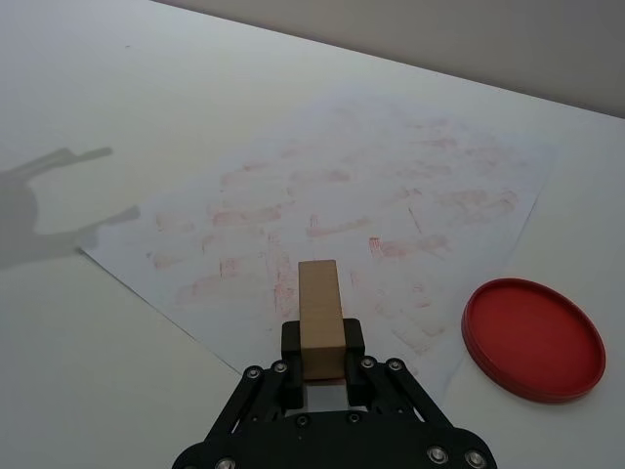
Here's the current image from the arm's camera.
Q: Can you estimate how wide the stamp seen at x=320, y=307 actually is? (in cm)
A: 1.8 cm
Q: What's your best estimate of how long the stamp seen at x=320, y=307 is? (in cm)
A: 5.3 cm
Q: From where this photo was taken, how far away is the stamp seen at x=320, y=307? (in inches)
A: 6.6 in
